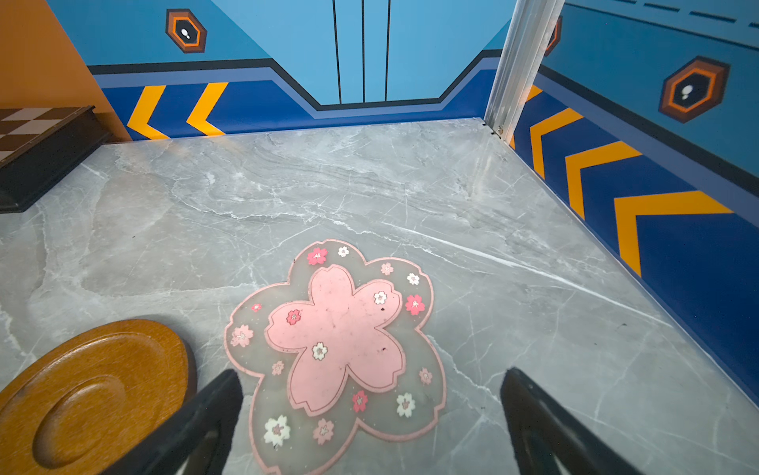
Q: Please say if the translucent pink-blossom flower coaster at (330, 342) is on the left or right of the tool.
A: left
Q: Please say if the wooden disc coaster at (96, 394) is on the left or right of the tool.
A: left
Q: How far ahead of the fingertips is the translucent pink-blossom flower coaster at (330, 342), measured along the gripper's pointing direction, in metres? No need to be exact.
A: 0.07 m
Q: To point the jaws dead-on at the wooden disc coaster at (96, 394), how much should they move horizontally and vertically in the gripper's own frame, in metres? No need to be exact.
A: left: 0.17 m / down: 0.07 m
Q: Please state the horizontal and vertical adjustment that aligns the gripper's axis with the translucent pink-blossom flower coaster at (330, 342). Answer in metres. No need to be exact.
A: left: 0.03 m / down: 0.06 m
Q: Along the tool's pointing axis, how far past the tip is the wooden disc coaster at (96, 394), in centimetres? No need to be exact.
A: 4 cm
